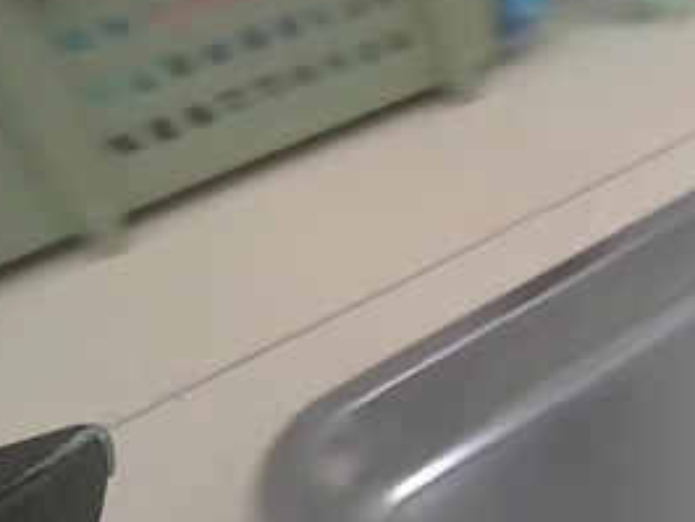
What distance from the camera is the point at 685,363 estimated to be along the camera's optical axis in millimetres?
304

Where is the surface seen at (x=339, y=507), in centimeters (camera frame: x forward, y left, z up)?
(25.8, 0.2, -6.2)

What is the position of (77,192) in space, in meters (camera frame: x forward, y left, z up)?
(0.424, 0.108, 0.027)

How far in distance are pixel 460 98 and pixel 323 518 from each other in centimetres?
32.3

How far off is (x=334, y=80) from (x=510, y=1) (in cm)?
12.6

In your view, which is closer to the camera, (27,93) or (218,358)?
(218,358)

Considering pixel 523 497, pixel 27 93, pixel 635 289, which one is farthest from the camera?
pixel 27 93

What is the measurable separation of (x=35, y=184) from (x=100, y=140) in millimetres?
33

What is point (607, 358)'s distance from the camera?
0.313 metres

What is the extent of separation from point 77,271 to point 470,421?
0.632 ft

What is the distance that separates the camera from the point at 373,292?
0.366m

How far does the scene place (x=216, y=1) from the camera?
45.0 cm

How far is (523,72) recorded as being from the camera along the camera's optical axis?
1.811 feet

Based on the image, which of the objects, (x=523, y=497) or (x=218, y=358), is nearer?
(x=523, y=497)

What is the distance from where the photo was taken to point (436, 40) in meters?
0.518

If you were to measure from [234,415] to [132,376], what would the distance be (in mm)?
49

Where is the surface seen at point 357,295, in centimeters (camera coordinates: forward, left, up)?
(36.6, -0.4, -1.2)

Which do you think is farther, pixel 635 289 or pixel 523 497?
pixel 635 289

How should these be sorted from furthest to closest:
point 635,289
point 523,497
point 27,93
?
1. point 27,93
2. point 635,289
3. point 523,497

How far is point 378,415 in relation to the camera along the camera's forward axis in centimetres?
28.0

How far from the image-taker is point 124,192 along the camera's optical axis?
1.474 ft

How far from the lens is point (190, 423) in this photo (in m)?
0.309

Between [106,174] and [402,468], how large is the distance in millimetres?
219
